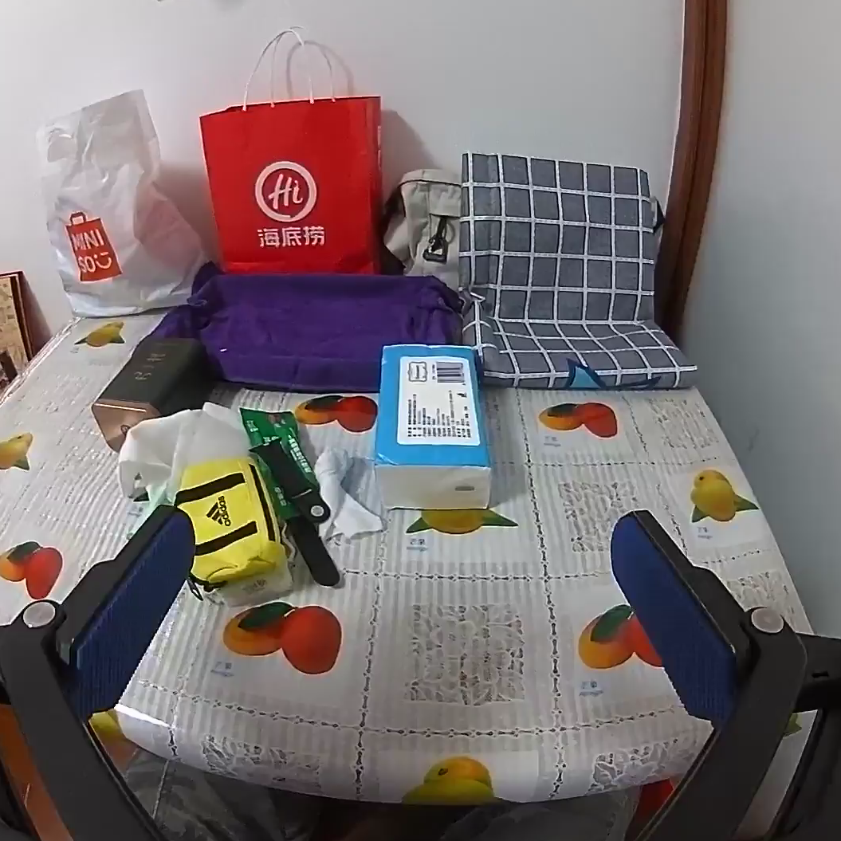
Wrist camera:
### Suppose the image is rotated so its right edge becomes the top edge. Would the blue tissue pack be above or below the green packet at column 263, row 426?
Above

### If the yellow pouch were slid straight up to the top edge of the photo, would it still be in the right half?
No

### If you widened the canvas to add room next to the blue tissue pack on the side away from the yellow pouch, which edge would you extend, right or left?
Right

